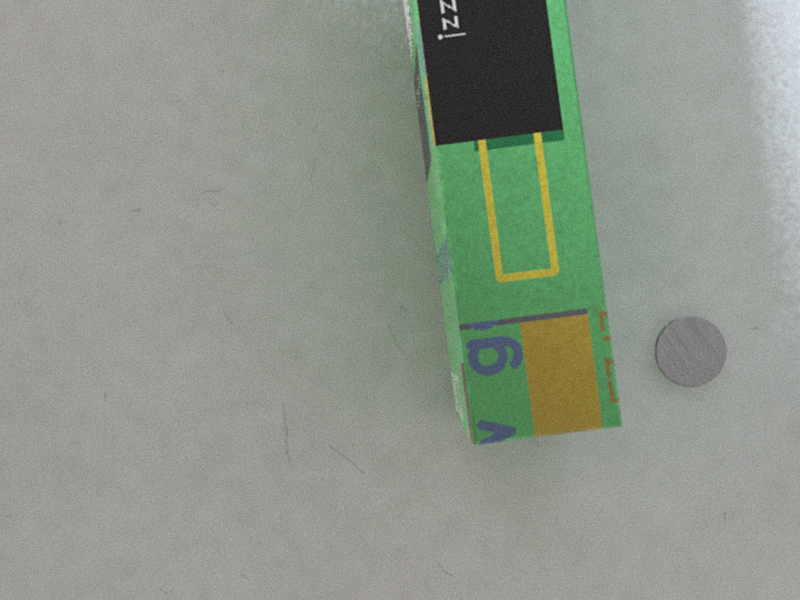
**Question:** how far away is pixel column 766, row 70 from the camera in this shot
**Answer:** In camera coordinates, pixel column 766, row 70 has a depth of 0.354 metres.

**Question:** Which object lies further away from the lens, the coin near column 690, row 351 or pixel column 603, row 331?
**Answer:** Of the coin near column 690, row 351 and pixel column 603, row 331, the one sitting further away is the coin near column 690, row 351.

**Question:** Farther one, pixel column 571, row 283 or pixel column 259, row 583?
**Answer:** Seen from the camera, of pixel column 571, row 283 and pixel column 259, row 583 the further one is pixel column 259, row 583.

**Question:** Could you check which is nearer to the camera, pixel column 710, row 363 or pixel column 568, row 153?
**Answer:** Between pixel column 710, row 363 and pixel column 568, row 153, the one that comes first in depth is pixel column 568, row 153.

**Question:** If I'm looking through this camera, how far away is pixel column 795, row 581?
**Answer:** Pixel column 795, row 581 appears at a camera distance of 0.350 metres.

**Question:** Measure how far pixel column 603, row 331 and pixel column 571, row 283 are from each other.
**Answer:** The real-world distance between pixel column 603, row 331 and pixel column 571, row 283 is approximately 0.014 metres.

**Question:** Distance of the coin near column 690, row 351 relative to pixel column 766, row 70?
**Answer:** The distance from pixel column 766, row 70 to the coin near column 690, row 351 is 0.094 metres.

